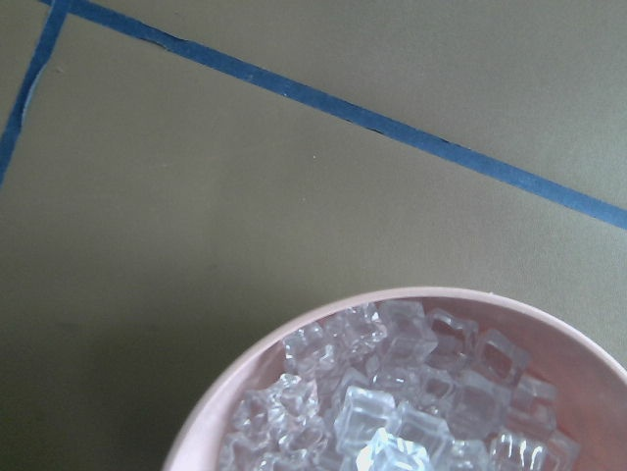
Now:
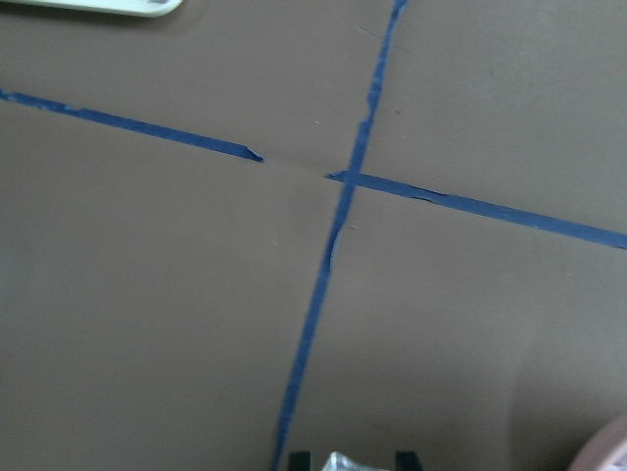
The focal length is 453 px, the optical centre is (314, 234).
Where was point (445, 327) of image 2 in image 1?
[161, 210]
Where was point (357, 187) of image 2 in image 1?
[68, 16]
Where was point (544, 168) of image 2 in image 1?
[304, 22]
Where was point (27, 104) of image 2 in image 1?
out of view
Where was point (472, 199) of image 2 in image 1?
[214, 51]
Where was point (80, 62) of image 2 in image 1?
out of view
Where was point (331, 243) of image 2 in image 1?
[26, 88]
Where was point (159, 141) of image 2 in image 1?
out of view
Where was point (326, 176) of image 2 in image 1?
out of view
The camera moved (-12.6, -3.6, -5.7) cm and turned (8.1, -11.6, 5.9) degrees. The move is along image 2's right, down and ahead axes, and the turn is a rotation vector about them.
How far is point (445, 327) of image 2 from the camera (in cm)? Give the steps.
Same point in image 1: (161, 210)
Lens distortion: small
Corrected for the turn = (161, 210) rotated by (-8.1, 11.6, -5.9) degrees = (259, 285)
Disparity in x = 259 - 445 = -186 px
Pixels from centre = 259 - 314 = -55 px
Depth = (focal length * move right - pixels from centre * move ahead) / disparity = (453 * (-12.6) - (-55) * (-5.7)) / (-186) = (-5707.8 - 313.5) / (-186) = -6021.3 / (-186) = 32.4 cm
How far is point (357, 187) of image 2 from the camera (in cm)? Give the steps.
Same point in image 1: (68, 16)
Lens distortion: small
Corrected for the turn = (68, 16) rotated by (-8.1, 11.6, -5.9) degrees = (170, 123)
Disparity in x = 170 - 357 = -187 px
Pixels from centre = 170 - 314 = -144 px
Depth = (focal length * move right - pixels from centre * move ahead) / disparity = (453 * (-12.6) - (-144) * (-5.7)) / (-187) = (-5707.8 - 820.8) / (-187) = -6528.6 / (-187) = 34.9 cm
